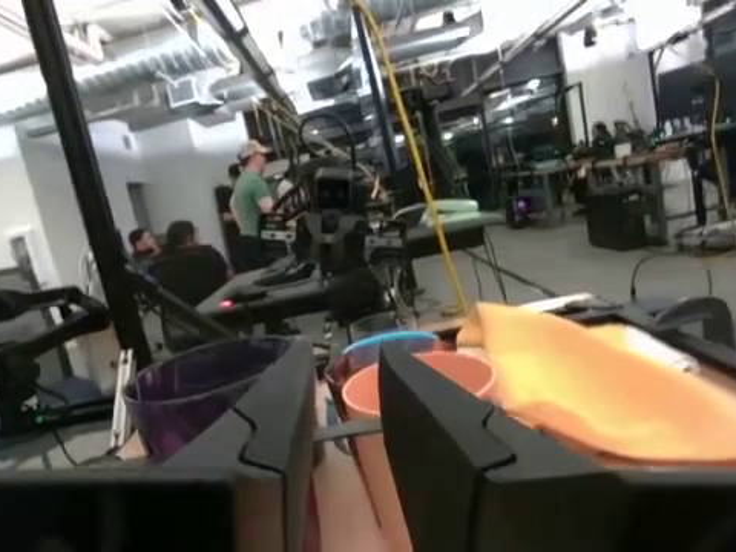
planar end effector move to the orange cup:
2.9 inches right / 3.1 inches down.
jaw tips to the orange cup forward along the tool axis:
5.0 inches.
